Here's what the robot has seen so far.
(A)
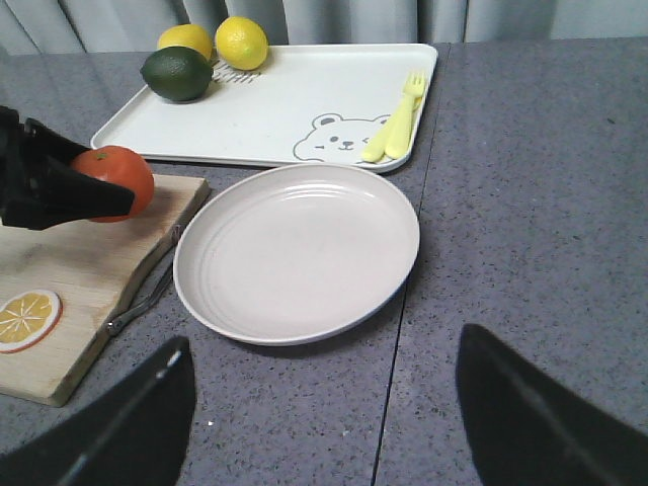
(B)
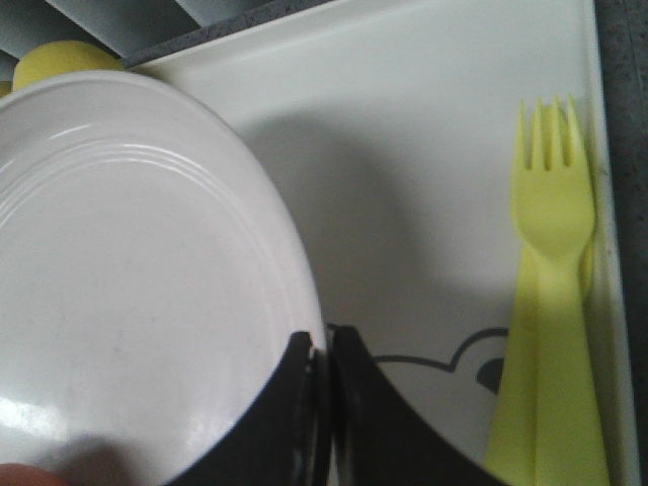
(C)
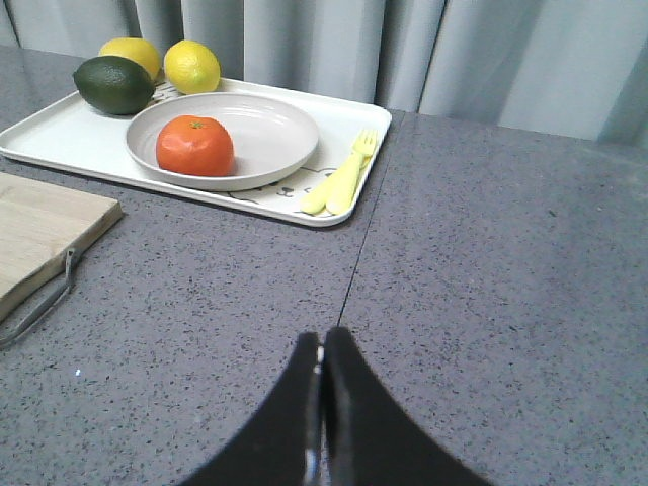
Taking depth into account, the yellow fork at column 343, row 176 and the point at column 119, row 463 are 31.6 cm apart.
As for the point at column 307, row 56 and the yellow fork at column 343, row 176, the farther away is the point at column 307, row 56.
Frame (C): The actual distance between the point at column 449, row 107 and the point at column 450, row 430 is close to 46.9 cm.
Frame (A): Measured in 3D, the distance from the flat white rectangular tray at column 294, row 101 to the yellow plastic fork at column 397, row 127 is 15.3 cm.
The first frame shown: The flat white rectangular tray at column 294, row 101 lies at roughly 60.9 cm from the camera.
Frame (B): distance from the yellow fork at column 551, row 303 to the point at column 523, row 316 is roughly 1.1 cm
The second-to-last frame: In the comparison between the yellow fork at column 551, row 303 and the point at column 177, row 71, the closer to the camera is the yellow fork at column 551, row 303.
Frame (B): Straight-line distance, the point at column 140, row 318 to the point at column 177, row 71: 18.8 cm.
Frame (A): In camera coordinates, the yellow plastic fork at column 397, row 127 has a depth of 51.6 cm.
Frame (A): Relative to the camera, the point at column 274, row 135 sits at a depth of 56.2 cm.
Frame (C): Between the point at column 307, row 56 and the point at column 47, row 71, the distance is 36.2 cm.
